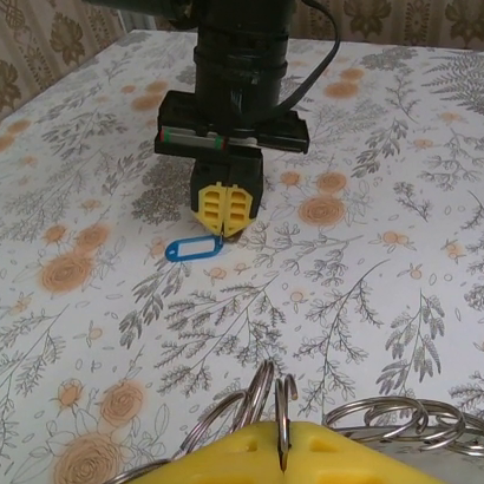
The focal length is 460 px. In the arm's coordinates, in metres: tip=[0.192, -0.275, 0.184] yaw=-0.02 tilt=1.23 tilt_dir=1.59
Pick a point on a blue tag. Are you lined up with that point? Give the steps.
Blue tag: pixel (190, 248)
Spot straight below the gripper: below the image
Offset right in the image: about -0.091 m
Offset up in the image: about 0.242 m
Image right, in the arm's axes = (cos(yaw), sin(yaw)) = (cos(-0.02), sin(-0.02)) = (1.000, -0.020)
Image up, in the arm's axes = (-sin(yaw), cos(yaw)) = (0.020, 1.000)
Move = offset right * image right + offset up * image up = -0.091 * (1.000, -0.020) + 0.242 * (0.020, 1.000) = (-0.086, 0.244) m
Target = tip + move = (0.192, -0.275) + (-0.086, 0.244) = (0.106, -0.031) m
Length of the move = sqrt((-0.086)^2 + 0.244^2) = 0.259 m
Lined up (within 0.02 m)? 0.259 >= 0.02, so no
